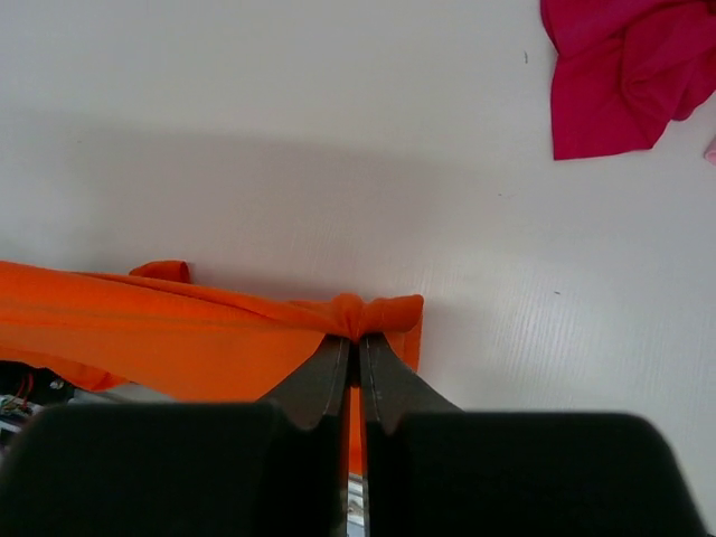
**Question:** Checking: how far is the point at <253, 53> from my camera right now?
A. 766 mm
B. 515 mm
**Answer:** B

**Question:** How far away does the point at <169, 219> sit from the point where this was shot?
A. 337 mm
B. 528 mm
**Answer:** B

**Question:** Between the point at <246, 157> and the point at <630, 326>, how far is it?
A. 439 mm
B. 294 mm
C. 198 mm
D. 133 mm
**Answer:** A

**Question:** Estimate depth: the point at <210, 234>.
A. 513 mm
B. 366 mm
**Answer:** A

